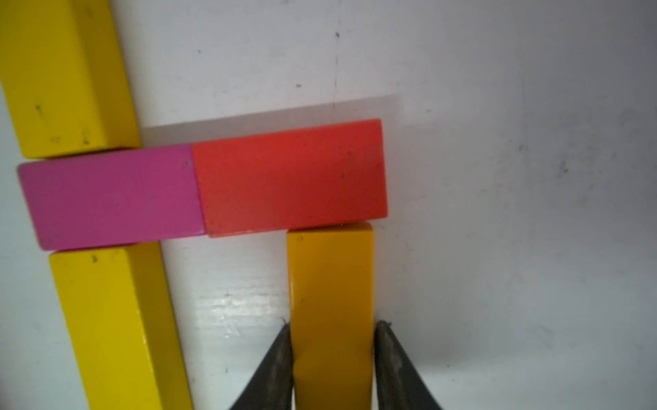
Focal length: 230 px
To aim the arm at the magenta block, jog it 6.8 cm left and 5.8 cm up.
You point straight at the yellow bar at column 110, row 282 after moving 7.7 cm left and 3.2 cm up.
